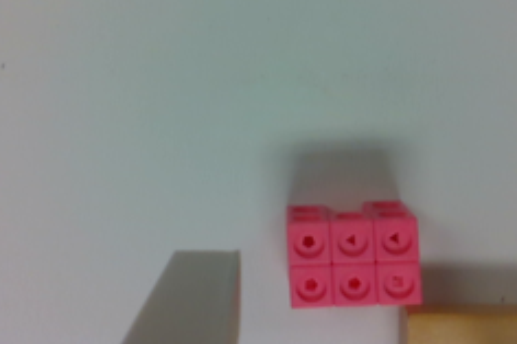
Suppose the pink block seen at x=307, y=222 leans over sideways onto the yellow block seen at x=502, y=334. Which side of the pink block seen at x=307, y=222 should be propped, right or left, camera's view?

right

Which of the pink block seen at x=307, y=222 or the yellow block seen at x=502, y=334 leaves more empty space between itself and the top of the image?

the yellow block

Tallying items from right to left across the image, does the pink block seen at x=307, y=222 get tallied before the yellow block seen at x=502, y=334?

no

